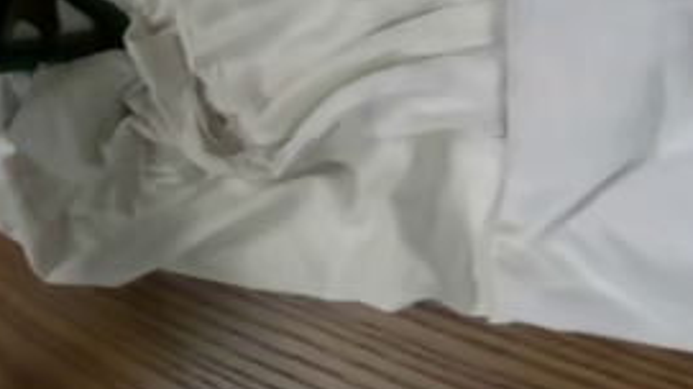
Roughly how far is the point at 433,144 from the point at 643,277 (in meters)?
0.080

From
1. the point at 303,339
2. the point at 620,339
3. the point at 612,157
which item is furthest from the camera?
the point at 303,339

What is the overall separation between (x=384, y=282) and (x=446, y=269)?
0.024 m

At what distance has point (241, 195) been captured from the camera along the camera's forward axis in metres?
0.338

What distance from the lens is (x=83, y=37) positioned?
13.66 inches

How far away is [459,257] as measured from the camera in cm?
29.4

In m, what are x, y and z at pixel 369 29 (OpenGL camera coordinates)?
(0.008, 0.059, -0.296)

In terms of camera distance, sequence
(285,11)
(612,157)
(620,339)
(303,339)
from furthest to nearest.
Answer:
(303,339) > (285,11) > (620,339) > (612,157)

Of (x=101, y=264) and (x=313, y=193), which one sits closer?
(x=313, y=193)

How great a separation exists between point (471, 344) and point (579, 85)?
0.336ft

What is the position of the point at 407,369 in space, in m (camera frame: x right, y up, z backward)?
(0.022, -0.066, -0.317)

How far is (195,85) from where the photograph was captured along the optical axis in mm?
343

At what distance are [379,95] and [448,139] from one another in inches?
1.12

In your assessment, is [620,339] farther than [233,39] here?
No

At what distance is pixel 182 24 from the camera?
33.8 cm

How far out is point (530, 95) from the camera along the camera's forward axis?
0.860ft

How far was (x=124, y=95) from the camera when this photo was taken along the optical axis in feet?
1.191

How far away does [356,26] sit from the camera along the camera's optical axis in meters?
0.298

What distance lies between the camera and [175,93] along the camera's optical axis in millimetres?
344

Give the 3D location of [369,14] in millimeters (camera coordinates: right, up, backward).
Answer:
(8, 64, -296)

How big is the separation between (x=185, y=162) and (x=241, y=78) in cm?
4.9

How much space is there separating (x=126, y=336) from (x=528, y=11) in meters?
0.243

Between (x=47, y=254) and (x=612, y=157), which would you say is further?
(x=47, y=254)
